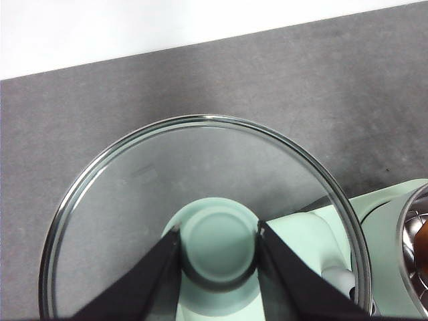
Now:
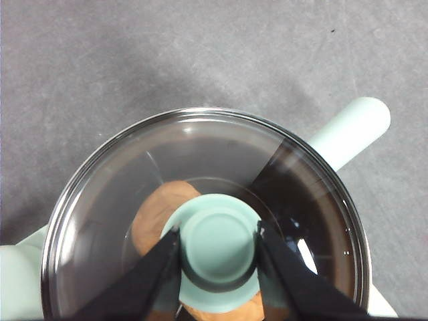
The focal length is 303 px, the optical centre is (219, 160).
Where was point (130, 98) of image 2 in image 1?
[350, 138]
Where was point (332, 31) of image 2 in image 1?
out of view
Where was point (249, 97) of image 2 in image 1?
out of view
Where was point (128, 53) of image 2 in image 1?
[352, 105]
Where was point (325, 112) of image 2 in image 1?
out of view
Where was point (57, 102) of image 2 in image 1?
[300, 125]
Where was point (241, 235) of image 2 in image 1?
moved
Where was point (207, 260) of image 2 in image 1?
moved
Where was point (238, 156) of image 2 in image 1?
out of view
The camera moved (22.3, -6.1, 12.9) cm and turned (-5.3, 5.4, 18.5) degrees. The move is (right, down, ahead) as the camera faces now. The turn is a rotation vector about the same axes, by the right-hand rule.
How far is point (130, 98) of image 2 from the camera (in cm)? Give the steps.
In image 1: (350, 138)
Lens distortion: small
With the camera's turn undone = (350, 138) rotated by (5.3, -5.4, -18.5) degrees = (302, 76)
Parallax in x = 302 - 130 = 172 px
Pixels from centre = 302 - 219 = 83 px
Depth = (focal length * move right - pixels from centre * move ahead) / parallax = (303 * 22.3 - 83 * 12.9) / 172 = (6756.9 - 1070.7) / 172 = 5686.2 / 172 = 33.1 cm
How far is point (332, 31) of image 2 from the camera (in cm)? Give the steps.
In image 1: out of view, so can't triangulate
Estimated depth: about 37.8 cm
